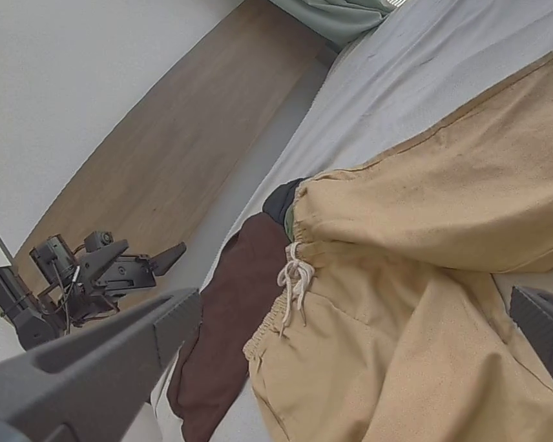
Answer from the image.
Q: Please tell me the depth of the spot at (261, 24) as seen from the camera. In inches, please. Roughly is fine. Answer in JSON.
A: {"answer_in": 48}
Q: Please tell me the depth of the spot at (296, 337) as seen from the camera. In inches, please. Roughly is fine. Answer in JSON.
A: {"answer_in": 17}
Q: Please tell me the depth of the spot at (196, 355) as seen from the camera. In inches, please. Roughly is fine. Answer in JSON.
A: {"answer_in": 24}
Q: Please tell me the depth of the spot at (207, 113) as seen from the camera. In inches, please. Roughly is fine. Answer in JSON.
A: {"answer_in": 44}
